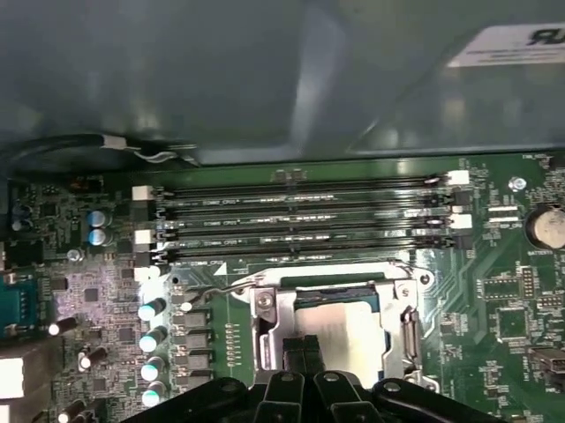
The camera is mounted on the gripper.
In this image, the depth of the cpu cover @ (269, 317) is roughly 6.8 in.
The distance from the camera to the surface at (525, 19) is 2.4 in.
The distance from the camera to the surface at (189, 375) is 6.8 in.
